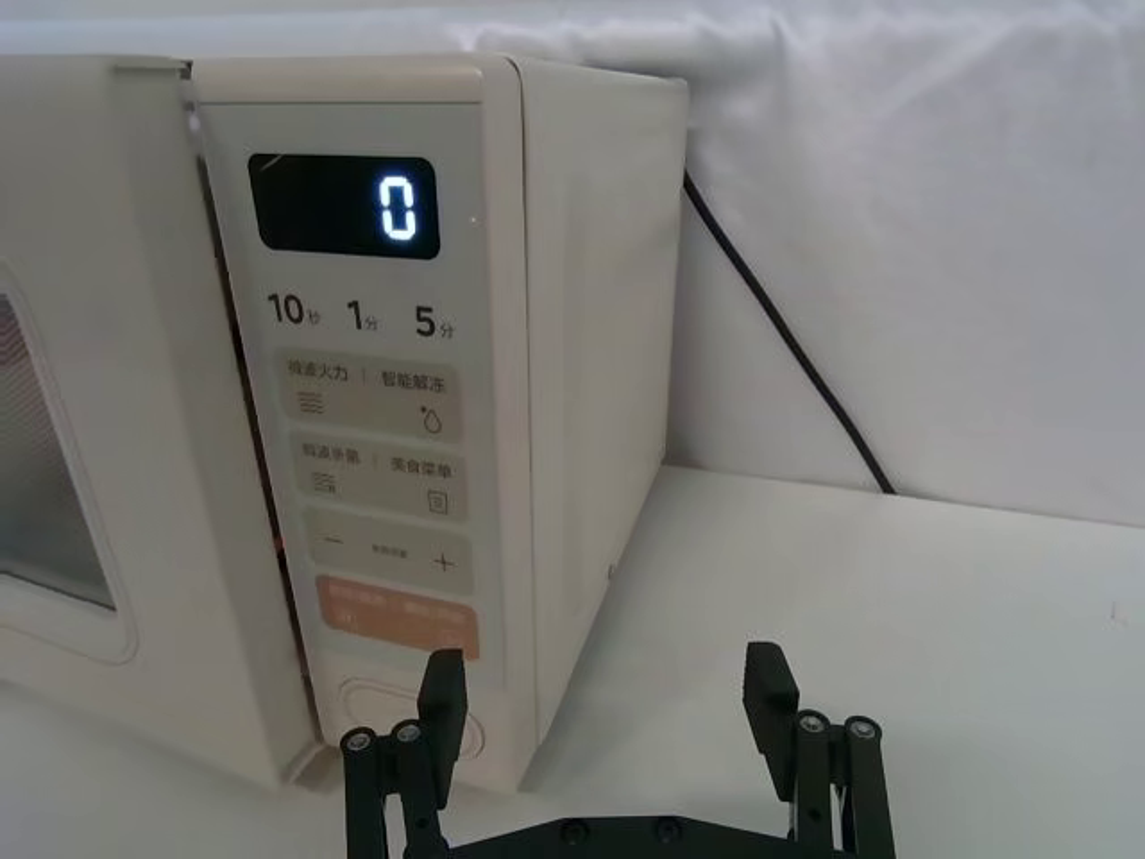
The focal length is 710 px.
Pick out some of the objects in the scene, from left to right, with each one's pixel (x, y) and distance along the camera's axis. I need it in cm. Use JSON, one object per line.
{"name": "white microwave oven", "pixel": [319, 378], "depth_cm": 20.1}
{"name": "black power cord", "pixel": [709, 221], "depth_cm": 43.7}
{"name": "white curtain", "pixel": [943, 203], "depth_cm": 39.4}

